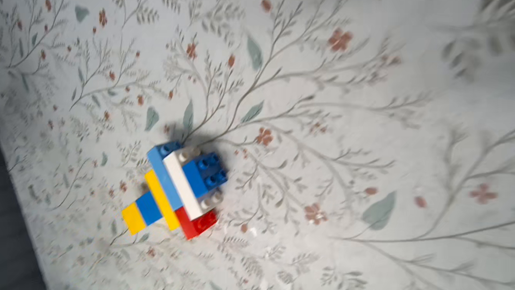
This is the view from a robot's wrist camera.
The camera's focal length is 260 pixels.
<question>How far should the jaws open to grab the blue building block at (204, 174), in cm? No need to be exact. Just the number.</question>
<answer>3</answer>
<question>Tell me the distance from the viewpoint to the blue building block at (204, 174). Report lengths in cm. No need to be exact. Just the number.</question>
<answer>24</answer>
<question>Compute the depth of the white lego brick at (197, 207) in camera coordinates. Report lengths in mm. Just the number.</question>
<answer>246</answer>
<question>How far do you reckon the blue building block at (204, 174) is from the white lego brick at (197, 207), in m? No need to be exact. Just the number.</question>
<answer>0.03</answer>
